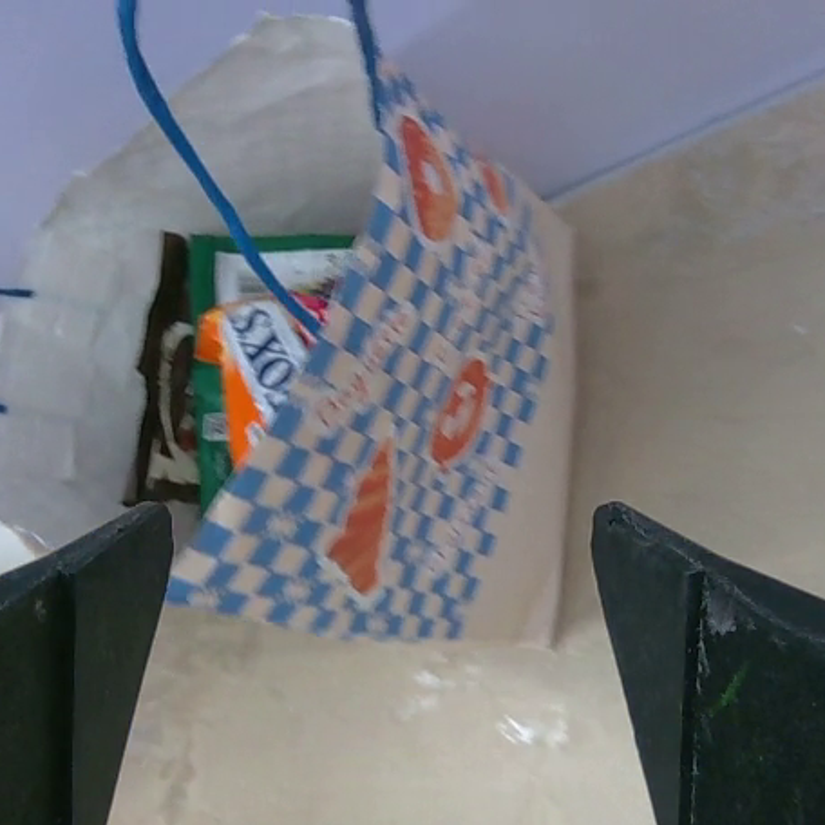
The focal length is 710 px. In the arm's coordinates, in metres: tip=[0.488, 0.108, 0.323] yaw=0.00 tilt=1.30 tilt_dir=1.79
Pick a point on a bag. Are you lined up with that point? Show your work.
Bag: pixel (420, 453)
Going straight down, the gripper lands at: (733, 618)
Error right in the image ≈ -0.068 m
Error up in the image ≈ 0.057 m
Image right, in the arm's axes = (cos(yaw), sin(yaw)) = (cos(0.00), sin(0.00)) = (1.000, 0.000)
Image up, in the arm's axes = (-sin(yaw), cos(yaw)) = (0.000, 1.000)
Move = error right · image right + error up · image up = -0.068 · (1.000, 0.000) + 0.057 · (0.000, 1.000) = (-0.068, 0.057) m
Goal = tip + move = (0.488, 0.108) + (-0.068, 0.057) = (0.420, 0.165) m
Length of the move = √((-0.068)² + 0.057²) = 0.089 m
Lined up (within 0.02 m)? 0.089 ≥ 0.02, so no
